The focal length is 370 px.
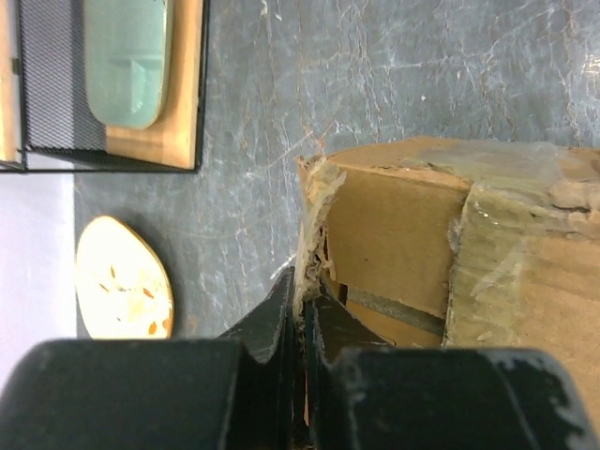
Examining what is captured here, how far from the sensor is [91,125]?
472 mm

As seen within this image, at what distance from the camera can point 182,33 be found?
352mm

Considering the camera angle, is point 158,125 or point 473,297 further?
point 158,125

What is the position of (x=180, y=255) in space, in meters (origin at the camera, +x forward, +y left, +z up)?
(0.421, 0.143, -0.033)

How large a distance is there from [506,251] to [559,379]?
0.11 m

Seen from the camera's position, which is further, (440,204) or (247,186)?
(247,186)

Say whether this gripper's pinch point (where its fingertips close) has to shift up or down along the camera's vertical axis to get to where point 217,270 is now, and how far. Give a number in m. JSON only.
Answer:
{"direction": "down", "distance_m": 0.028}

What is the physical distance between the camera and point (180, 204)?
0.41 metres

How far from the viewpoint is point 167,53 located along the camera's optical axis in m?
0.34

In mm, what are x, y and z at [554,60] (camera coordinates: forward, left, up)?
(214, -147, 98)

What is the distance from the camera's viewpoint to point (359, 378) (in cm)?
3.2

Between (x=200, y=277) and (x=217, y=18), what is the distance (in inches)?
10.37

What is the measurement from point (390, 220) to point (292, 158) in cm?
18.9

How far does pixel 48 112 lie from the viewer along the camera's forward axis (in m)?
0.49

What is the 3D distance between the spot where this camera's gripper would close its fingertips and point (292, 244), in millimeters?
184

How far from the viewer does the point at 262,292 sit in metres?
0.36

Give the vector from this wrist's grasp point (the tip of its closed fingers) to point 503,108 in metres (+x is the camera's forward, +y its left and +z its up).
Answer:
(0.082, -0.128, 0.094)

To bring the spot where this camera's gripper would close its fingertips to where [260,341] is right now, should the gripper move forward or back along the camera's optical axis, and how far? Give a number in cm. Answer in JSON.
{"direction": "back", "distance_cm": 7.2}

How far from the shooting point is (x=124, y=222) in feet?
1.55

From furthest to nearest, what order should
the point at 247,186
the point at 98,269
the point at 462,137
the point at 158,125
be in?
the point at 98,269 > the point at 158,125 > the point at 247,186 > the point at 462,137

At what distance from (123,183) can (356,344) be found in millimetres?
465

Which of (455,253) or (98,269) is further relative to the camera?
(98,269)

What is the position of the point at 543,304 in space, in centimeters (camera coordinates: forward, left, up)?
(13.2, -8.6, -2.8)

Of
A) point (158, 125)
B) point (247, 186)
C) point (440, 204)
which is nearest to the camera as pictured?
point (440, 204)

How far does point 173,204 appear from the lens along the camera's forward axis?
16.35 inches

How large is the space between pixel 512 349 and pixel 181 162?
0.38 metres

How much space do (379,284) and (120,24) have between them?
0.40 meters
